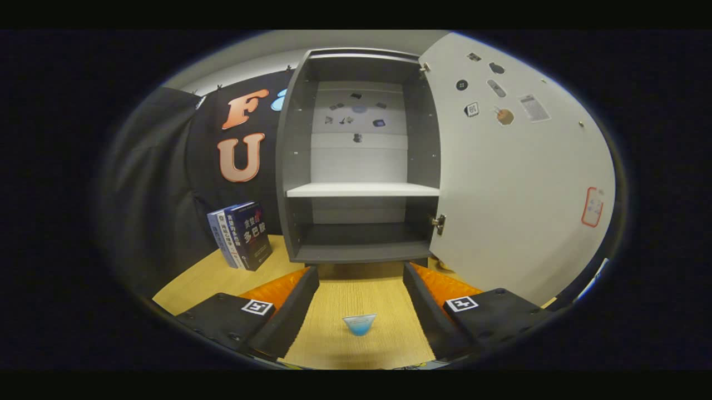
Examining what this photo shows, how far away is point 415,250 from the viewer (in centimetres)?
54.9

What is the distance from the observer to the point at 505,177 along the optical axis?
230 millimetres

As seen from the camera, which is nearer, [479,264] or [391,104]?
[479,264]

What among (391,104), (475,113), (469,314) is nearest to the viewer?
(469,314)

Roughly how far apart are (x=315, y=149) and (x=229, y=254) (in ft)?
1.788

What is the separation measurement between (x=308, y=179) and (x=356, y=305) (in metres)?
0.497

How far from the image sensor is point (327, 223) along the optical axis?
0.776 m

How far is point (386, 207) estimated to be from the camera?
2.556 ft

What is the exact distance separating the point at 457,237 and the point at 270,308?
424 mm

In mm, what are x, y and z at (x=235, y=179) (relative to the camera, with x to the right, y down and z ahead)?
(-644, -167, 772)

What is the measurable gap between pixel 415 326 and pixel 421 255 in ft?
0.850

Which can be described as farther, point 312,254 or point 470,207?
point 312,254

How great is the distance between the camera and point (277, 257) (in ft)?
2.090

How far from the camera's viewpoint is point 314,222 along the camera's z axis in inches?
30.18

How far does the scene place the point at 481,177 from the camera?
292 millimetres

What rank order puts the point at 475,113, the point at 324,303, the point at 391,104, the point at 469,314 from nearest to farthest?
the point at 469,314
the point at 475,113
the point at 324,303
the point at 391,104

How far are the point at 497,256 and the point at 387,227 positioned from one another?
0.513m

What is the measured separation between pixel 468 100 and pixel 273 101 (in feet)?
2.967

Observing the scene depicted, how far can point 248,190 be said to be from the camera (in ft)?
2.591

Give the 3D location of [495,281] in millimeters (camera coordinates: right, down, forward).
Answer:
(260, 165, 250)

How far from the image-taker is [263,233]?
59.9cm

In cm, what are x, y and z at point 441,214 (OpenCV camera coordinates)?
(21.7, 2.1, 45.2)
